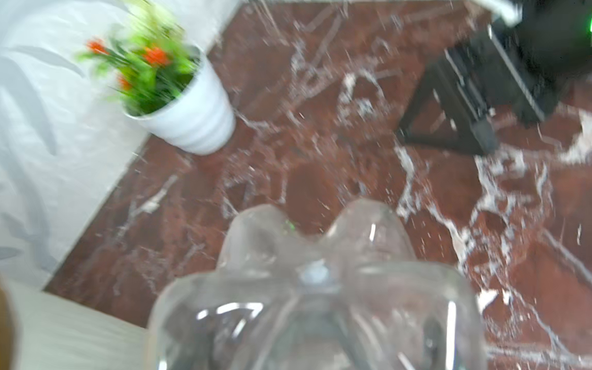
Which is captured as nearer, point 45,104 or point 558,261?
point 558,261

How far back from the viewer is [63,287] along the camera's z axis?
0.532 meters

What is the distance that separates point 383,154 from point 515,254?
0.170 m

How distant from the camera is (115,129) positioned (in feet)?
1.964

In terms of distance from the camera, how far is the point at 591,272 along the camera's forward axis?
292 millimetres

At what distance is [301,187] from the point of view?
44.6cm

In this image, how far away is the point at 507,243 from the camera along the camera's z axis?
0.327 meters

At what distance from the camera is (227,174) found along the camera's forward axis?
0.504m

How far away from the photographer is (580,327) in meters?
0.282

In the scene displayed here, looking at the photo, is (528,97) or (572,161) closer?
(528,97)

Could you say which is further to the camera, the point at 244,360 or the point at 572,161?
the point at 572,161

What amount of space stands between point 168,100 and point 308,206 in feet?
0.718

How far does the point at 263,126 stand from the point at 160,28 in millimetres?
184

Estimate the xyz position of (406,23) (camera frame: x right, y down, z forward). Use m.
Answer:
(0.170, -0.233, 0.498)

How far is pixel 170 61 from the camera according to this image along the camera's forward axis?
42.6cm

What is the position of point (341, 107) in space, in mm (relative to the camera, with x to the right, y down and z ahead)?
(65, -103, 478)

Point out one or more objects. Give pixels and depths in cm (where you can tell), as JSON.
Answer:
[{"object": "clear plastic bottle", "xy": [314, 341]}, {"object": "bin", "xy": [68, 357], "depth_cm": 25.2}]

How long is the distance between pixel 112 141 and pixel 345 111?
15.59 inches
